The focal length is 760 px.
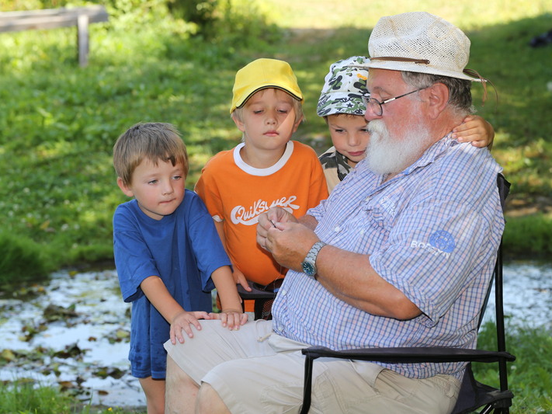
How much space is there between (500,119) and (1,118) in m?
5.89

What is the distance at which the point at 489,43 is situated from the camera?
13709 mm

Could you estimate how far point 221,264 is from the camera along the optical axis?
2.97 meters

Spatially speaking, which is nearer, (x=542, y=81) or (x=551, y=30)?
(x=542, y=81)

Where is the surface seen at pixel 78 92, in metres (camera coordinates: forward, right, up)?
(9.73, -2.52, 1.45)

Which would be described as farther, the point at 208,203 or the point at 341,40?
the point at 341,40

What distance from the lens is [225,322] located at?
9.32 ft

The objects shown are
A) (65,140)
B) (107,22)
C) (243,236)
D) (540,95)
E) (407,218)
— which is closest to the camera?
(407,218)

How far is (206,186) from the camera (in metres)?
3.27

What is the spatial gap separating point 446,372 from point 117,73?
8.81 meters

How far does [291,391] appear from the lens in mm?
2457

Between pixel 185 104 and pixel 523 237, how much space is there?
4988 millimetres

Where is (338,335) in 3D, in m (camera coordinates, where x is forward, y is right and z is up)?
(2.53, 0.21, -0.42)

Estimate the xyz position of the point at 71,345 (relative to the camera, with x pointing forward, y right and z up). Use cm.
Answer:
(470, -126, -85)

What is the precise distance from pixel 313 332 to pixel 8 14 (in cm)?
1000

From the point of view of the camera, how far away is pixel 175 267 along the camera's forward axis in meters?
3.08

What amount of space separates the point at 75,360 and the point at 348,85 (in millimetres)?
2372

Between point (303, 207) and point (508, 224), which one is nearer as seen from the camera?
point (303, 207)

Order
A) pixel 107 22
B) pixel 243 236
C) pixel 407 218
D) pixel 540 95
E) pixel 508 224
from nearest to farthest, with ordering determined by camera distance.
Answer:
pixel 407 218 < pixel 243 236 < pixel 508 224 < pixel 540 95 < pixel 107 22

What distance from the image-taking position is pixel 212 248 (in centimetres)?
301

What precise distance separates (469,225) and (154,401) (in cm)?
155

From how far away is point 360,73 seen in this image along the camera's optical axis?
343cm

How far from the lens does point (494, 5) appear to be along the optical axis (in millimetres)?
18253
